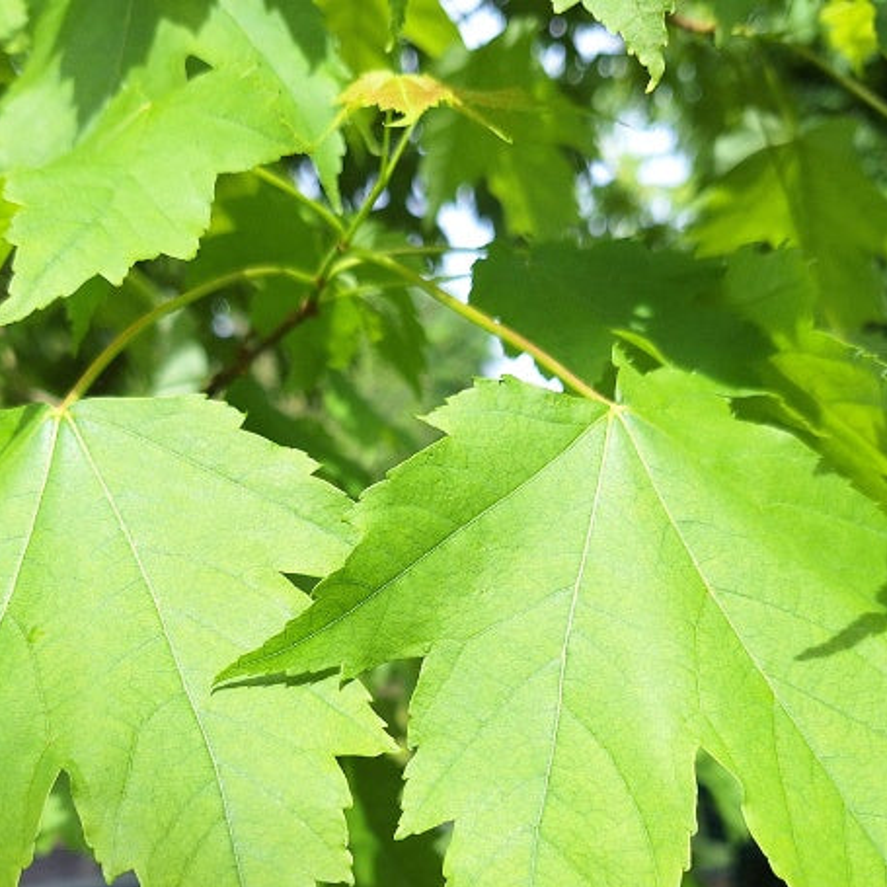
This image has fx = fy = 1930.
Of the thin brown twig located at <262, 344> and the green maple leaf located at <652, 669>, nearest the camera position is the green maple leaf.
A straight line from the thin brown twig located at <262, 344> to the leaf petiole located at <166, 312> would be 1.2 inches long.
